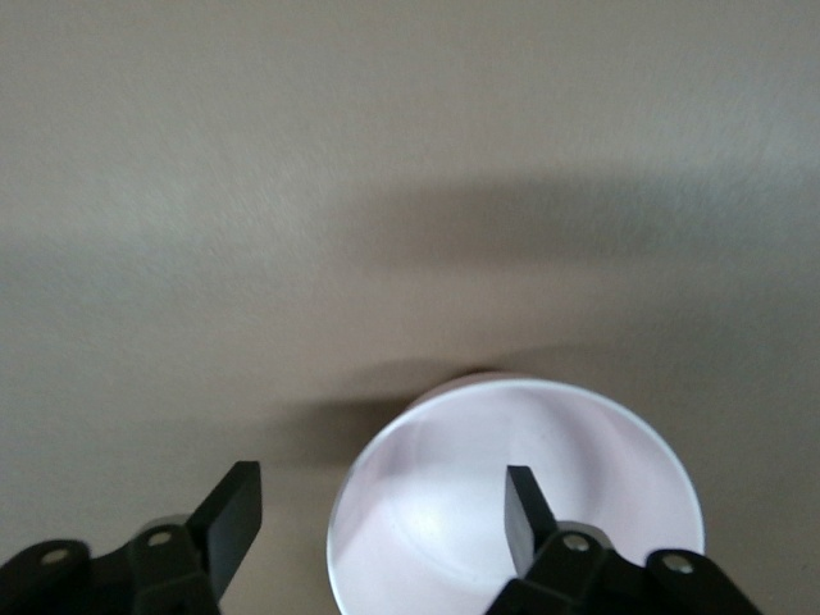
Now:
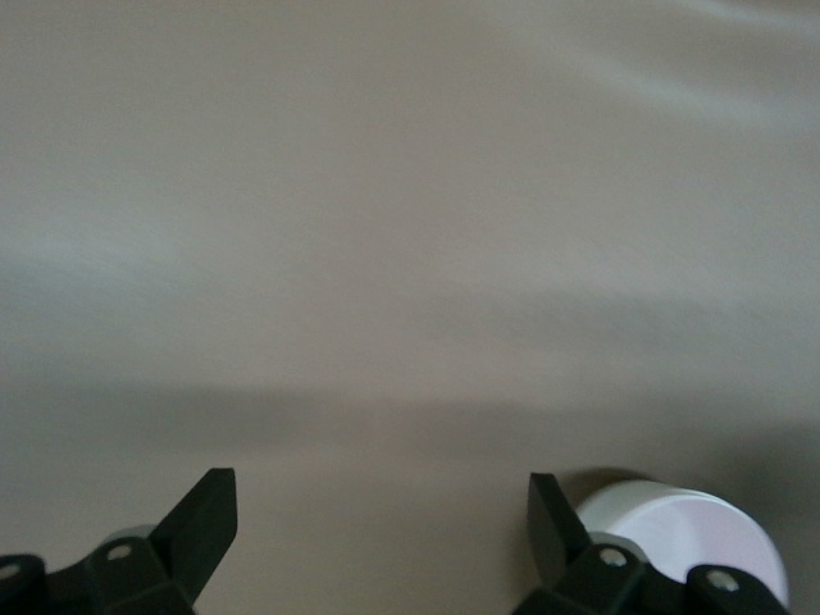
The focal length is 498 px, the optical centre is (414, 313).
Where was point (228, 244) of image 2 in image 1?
out of view
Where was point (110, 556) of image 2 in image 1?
on the gripper
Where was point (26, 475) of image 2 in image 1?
[632, 373]
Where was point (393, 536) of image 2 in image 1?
out of view
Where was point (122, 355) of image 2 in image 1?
[761, 177]
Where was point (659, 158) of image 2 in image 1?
out of view
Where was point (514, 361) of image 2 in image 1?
out of view
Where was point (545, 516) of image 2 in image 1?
on the gripper
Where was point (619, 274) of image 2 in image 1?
out of view
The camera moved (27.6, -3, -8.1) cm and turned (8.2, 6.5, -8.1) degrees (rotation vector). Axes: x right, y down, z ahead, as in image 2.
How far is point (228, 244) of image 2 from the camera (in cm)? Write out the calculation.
Match in image 1: out of view, so can't triangulate
Estimated depth ~ 28.3 cm
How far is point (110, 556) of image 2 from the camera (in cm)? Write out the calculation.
Match in image 1: it moves with the camera, so can't triangulate
Estimated depth ~ 10.3 cm
